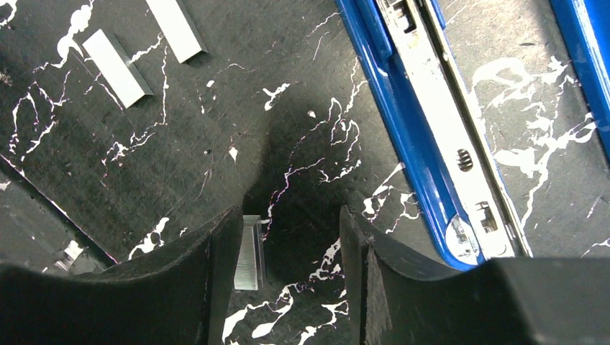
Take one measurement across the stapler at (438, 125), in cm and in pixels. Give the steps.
Actual span ≈ 3.5 cm
Endpoints: (393, 143), (473, 113)
Apparent span = √((473 − 393)² + (143 − 113)²) = 85 px
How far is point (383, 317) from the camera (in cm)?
6.8
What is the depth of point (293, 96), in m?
0.144
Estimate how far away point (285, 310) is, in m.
0.168
